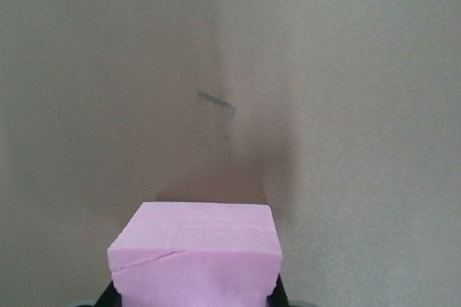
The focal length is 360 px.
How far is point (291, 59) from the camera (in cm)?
16.8
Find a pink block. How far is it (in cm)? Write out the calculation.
Pixel: (195, 267)
Edges: (117, 290), (272, 290)
Size in pixels = 272 - 117 = 155 px
Physical size ~ 5.7 cm
Distance = focal length * physical size / size in pixels = 360 * 5.7 / 155 = 13.2 cm
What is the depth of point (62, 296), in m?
0.202
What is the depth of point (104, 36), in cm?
17.5
